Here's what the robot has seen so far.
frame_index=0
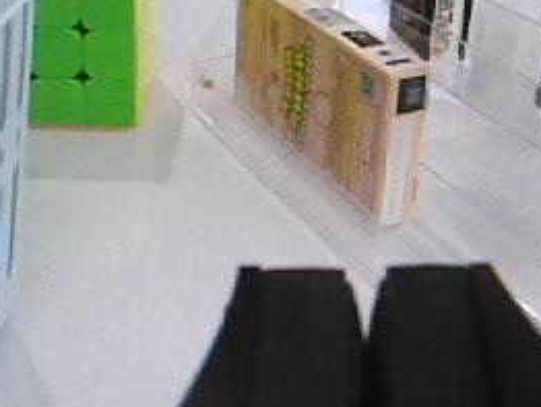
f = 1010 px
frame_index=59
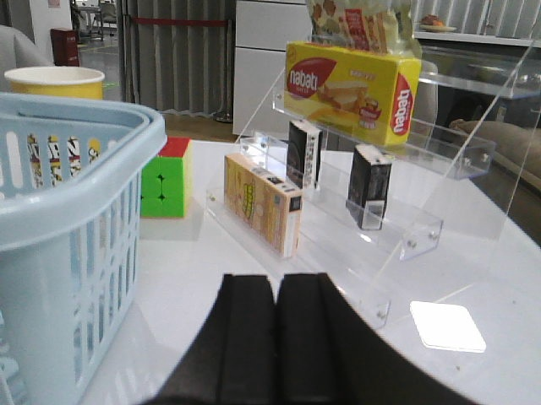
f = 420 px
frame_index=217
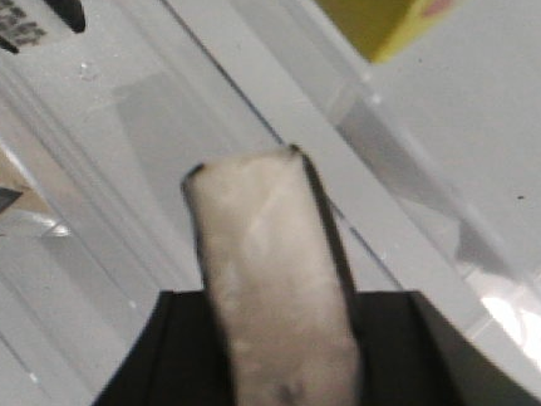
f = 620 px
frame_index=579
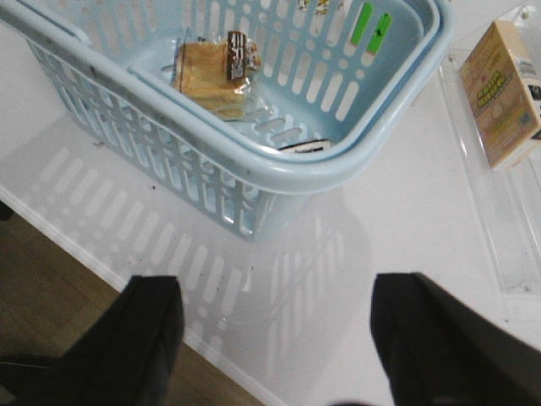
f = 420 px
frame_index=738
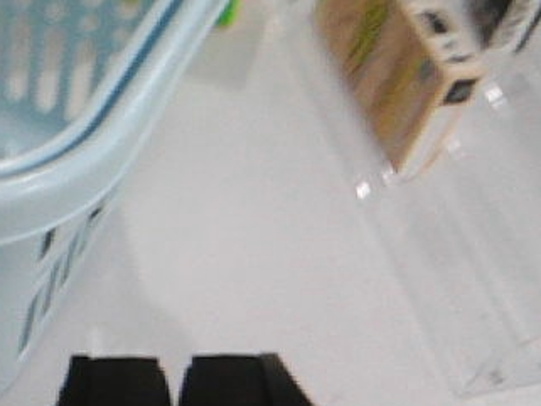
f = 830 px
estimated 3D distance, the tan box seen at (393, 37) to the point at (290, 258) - 14.8cm
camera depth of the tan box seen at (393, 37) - 51.0cm
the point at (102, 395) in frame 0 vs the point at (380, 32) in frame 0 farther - the point at (380, 32) in frame 0
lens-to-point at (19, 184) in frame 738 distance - 22.4cm
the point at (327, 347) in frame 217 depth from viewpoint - 9.6cm
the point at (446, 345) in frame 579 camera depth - 8.5cm
